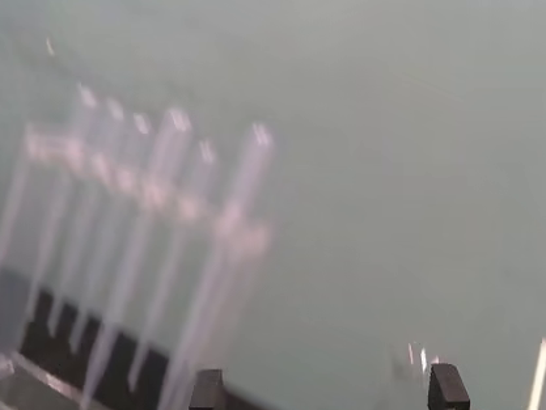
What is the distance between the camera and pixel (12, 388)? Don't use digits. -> Three hundred sixty-eight millimetres
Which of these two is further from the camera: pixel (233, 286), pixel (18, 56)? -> Pixel (18, 56)
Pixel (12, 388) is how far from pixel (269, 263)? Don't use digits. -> Three hundred ninety-seven millimetres
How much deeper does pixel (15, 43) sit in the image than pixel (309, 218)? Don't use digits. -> One hundred twenty-six millimetres
